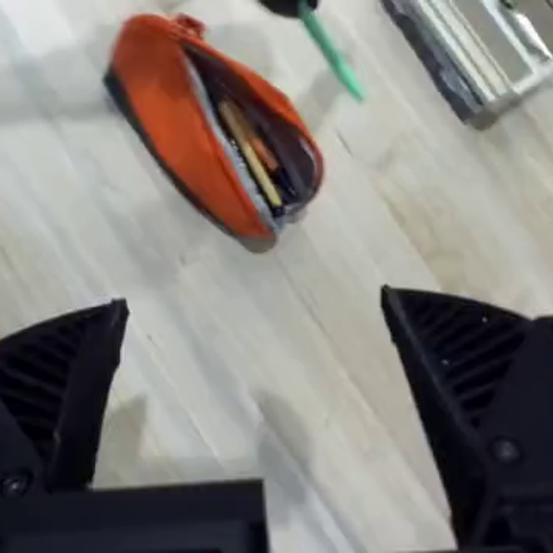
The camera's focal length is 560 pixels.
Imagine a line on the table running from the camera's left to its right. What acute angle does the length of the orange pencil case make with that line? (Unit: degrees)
about 43°

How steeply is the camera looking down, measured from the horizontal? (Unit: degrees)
about 70°

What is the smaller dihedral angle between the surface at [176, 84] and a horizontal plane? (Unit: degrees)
about 55°

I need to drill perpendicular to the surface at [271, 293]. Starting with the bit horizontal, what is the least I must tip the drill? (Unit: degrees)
about 90°

